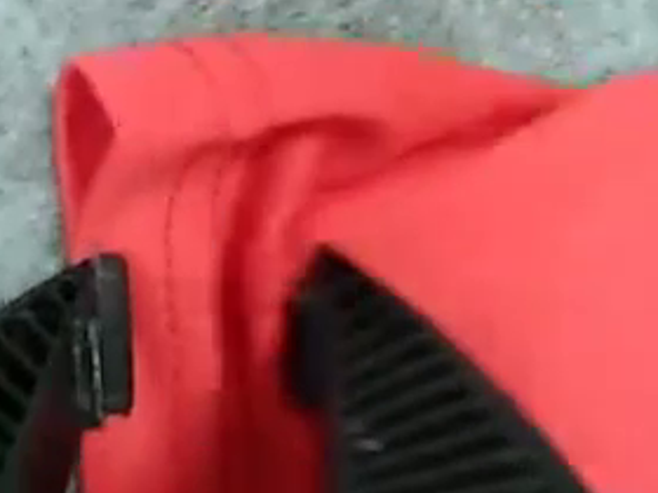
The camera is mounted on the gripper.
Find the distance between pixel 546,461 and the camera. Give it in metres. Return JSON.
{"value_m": 0.101}
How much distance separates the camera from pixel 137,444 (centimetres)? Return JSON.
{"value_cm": 13.4}
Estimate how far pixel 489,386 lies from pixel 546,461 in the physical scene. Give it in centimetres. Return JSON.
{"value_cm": 1.1}
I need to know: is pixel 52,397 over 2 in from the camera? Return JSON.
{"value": true}
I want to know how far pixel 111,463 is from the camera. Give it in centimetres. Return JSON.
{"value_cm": 13.4}
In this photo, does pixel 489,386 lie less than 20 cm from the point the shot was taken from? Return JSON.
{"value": true}
